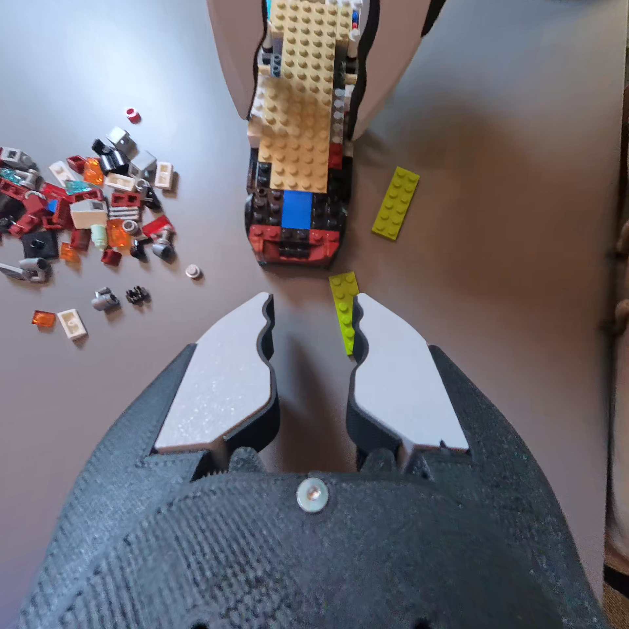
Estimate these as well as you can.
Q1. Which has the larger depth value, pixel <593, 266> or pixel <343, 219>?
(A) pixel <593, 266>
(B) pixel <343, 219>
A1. A

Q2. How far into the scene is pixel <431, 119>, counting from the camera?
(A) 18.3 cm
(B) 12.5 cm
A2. A

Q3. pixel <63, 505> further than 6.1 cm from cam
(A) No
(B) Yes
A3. B

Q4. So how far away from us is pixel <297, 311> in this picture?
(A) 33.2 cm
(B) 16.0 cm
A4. B

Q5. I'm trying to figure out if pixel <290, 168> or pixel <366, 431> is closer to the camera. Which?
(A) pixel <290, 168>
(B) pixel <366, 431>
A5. B

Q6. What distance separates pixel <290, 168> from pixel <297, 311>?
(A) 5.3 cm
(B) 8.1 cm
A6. B

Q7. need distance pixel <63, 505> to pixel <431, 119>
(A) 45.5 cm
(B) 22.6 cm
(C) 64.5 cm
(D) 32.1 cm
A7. D

